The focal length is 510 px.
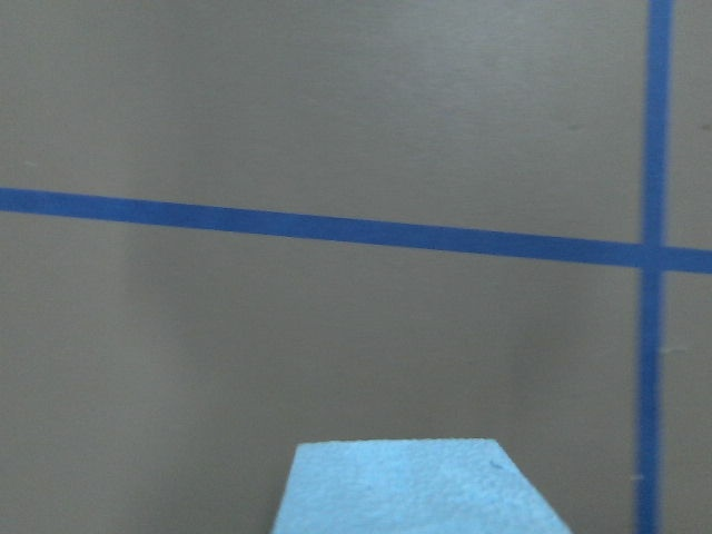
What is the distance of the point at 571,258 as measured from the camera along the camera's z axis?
213 mm

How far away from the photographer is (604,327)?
21.3 centimetres

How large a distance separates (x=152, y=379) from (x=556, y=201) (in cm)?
18.5

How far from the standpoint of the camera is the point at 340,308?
0.709 ft

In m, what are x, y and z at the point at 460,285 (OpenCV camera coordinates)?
(0.044, 0.008, 0.215)

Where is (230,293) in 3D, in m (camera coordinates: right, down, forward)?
(-0.053, 0.012, 0.217)

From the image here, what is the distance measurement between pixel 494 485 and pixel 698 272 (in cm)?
14.4

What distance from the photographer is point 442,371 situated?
215 mm

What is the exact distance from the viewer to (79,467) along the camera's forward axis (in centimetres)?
21.6

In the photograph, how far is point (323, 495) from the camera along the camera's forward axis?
12.7 cm

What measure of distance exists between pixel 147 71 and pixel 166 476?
17.1 centimetres

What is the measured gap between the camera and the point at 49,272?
0.217 m

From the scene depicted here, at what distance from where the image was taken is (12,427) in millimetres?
219

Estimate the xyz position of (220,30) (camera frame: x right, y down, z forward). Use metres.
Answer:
(-0.057, -0.099, 0.217)

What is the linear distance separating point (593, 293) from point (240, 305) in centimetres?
14.8

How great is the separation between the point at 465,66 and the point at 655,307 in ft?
0.420

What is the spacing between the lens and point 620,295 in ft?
0.700

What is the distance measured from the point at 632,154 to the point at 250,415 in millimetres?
194
